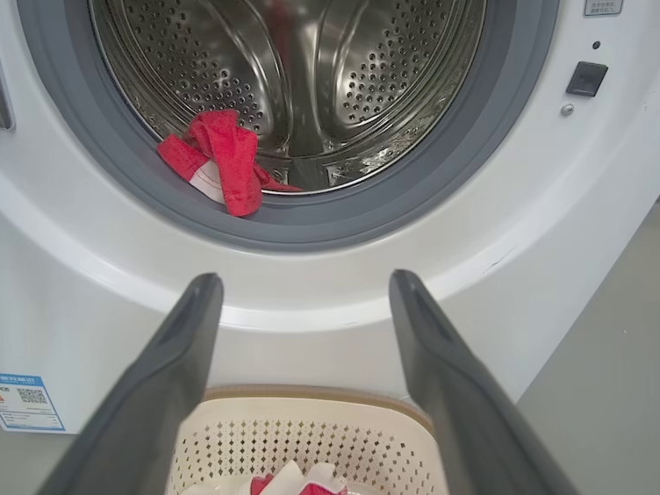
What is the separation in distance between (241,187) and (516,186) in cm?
21.9

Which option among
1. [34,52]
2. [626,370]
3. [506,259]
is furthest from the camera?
[626,370]

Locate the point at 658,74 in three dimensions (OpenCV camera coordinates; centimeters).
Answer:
(21.1, -11.1, 27.5)

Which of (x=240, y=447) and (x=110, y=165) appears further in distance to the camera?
(x=240, y=447)

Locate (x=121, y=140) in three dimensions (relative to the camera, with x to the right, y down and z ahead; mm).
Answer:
(-156, -80, 309)

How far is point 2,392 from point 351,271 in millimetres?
382

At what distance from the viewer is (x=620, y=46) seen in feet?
0.911

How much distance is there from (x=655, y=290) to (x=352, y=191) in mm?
950

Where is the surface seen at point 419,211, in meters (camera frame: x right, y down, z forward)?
(0.074, -0.030, 0.356)

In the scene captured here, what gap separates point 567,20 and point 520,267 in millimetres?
188

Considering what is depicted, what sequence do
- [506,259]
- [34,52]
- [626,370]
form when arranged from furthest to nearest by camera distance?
[626,370], [506,259], [34,52]

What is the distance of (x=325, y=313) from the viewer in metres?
0.405

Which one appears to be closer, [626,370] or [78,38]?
[78,38]

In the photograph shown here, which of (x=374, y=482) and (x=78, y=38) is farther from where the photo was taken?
(x=374, y=482)

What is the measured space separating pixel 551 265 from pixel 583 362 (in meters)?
0.497

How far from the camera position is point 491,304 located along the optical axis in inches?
15.25

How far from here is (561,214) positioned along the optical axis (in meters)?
0.339

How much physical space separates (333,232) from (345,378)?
17.4 centimetres

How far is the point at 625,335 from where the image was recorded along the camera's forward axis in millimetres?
833

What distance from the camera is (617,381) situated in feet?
2.401

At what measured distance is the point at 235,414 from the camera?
437 mm

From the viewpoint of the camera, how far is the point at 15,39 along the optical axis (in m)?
0.250

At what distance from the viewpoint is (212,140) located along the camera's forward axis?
35.0 cm
